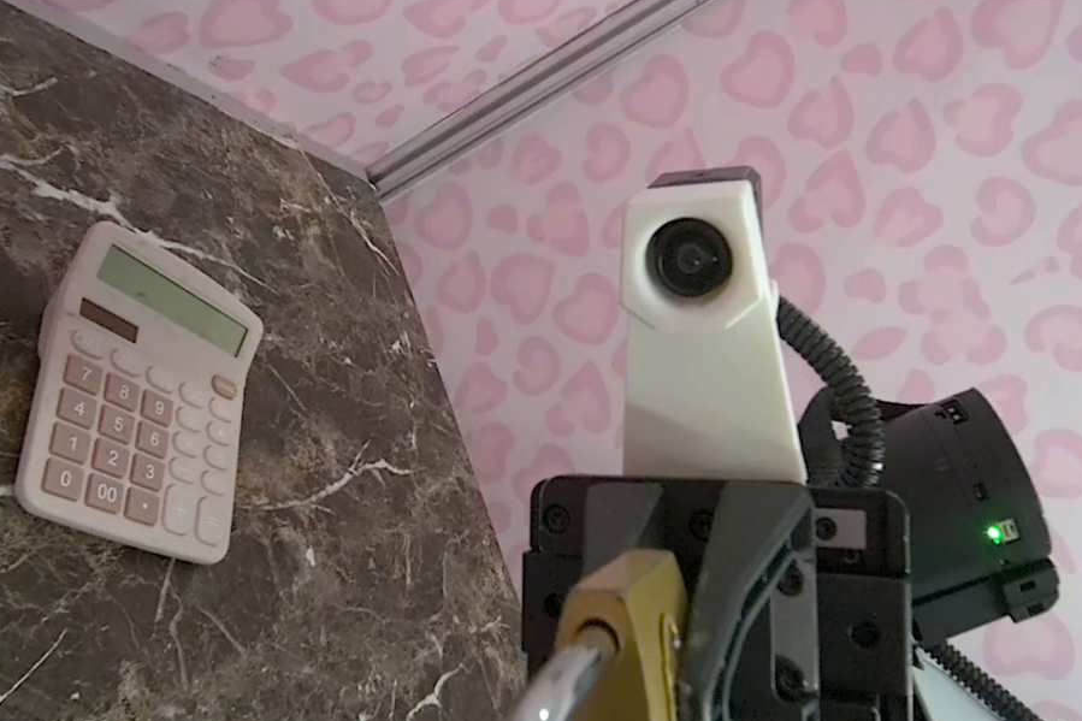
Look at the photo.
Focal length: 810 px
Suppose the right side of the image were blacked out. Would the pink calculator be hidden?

no

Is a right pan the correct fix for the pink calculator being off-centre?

no

